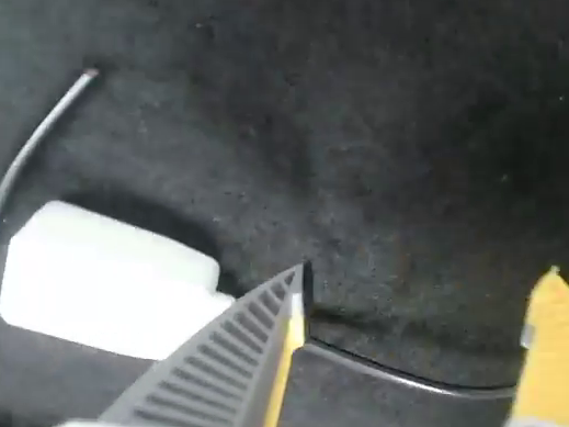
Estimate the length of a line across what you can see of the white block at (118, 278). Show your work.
Actual size ≈ 3.6 cm
Endpoints: (100, 348), (133, 226)
Size in the image = √((133 − 100)² + (348 − 226)²) = 126 px
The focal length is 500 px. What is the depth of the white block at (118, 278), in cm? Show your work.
Distance = focal length × actual size ÷ size in the image = 500 × 3.6 ÷ 126 = 14.3 cm
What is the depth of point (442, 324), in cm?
16.1
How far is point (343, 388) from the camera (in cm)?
17.4
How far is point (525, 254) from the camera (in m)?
0.149
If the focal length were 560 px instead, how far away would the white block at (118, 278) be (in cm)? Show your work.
Distance = focal length × actual size ÷ size in the image = 560 × 3.6 ÷ 126 = 16.0 cm
